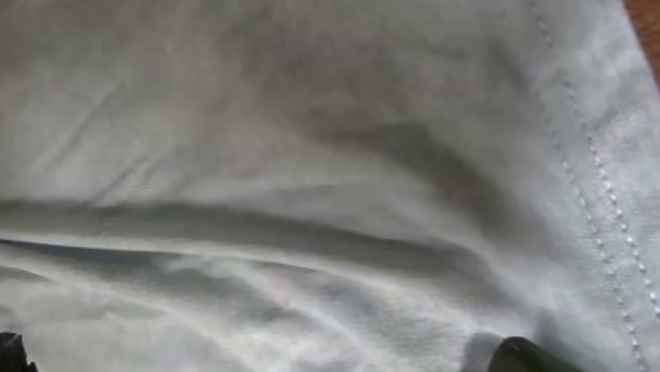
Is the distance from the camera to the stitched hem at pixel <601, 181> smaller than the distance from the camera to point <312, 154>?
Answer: Yes
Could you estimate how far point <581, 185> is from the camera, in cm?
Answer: It's about 13.0 cm away.
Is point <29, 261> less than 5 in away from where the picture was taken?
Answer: No
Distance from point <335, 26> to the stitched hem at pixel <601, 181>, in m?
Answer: I get 0.072 m.
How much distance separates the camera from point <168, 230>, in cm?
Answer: Roughly 18.0 cm.
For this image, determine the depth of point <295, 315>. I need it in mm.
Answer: Roughly 166 mm from the viewpoint.
